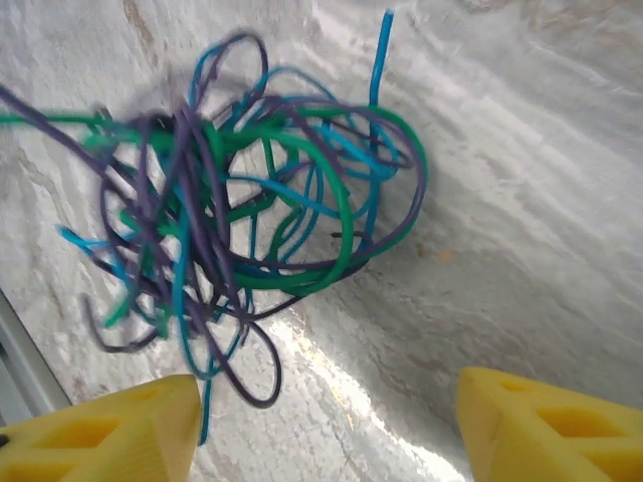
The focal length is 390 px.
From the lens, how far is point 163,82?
0.674 ft

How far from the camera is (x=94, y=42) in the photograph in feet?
0.791

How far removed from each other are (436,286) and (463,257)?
0.50 inches

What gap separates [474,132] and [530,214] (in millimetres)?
32

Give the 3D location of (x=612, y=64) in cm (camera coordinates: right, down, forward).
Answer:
(8.3, -5.1, 11.2)

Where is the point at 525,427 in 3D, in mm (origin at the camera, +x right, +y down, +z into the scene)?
(34, 31, 65)

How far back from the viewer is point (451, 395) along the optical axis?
0.121m

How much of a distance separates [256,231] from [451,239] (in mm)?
79

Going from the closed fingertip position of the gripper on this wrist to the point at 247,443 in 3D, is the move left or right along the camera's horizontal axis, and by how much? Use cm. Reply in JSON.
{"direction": "left", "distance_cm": 3.1}

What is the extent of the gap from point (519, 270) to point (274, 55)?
13.3 centimetres

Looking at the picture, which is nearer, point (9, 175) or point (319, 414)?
point (319, 414)

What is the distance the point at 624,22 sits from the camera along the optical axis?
0.112 m

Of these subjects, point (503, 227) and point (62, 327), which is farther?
point (62, 327)

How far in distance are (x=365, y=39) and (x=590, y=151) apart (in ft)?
0.292

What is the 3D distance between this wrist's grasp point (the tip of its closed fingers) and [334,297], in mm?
53

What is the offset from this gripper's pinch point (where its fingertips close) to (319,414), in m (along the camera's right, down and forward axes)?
(-0.002, 0.027, 0.048)

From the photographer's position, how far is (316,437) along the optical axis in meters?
0.141

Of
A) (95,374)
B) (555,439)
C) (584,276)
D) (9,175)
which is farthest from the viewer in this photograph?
(9,175)

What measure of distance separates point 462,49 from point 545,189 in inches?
2.19

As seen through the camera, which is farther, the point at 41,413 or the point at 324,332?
the point at 41,413

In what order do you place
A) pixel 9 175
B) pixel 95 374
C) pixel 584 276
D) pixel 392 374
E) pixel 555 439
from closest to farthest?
pixel 555 439
pixel 584 276
pixel 392 374
pixel 95 374
pixel 9 175

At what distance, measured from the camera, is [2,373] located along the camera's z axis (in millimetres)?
246

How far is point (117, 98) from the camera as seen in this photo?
22.3 centimetres

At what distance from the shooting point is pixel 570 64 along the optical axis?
0.117m

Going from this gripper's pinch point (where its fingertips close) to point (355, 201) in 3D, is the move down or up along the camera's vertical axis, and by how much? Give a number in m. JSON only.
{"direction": "up", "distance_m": 0.050}

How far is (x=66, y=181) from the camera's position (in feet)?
0.781

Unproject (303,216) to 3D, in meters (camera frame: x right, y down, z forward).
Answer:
(-0.007, -0.010, 0.152)
